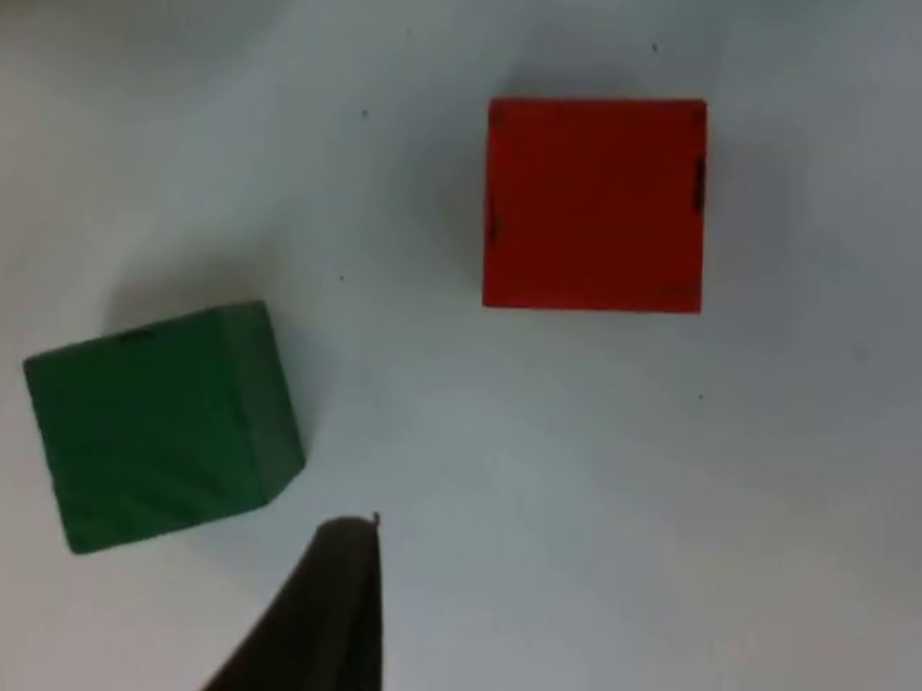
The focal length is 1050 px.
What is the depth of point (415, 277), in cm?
29.2
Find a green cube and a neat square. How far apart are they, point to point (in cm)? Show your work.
Green cube: pixel (168, 424), depth ≈ 24.8 cm
Neat square: pixel (593, 202), depth ≈ 24.0 cm
Difference across the image ≈ 11.1 cm
Depth difference = 24.8 - 24.0 = 0.8 cm
Distance = √(difference across the image² + depth difference²) = √(11.1² + 0.8²) = 11.1 cm
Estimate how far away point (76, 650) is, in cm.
30.2
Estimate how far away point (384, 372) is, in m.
0.293
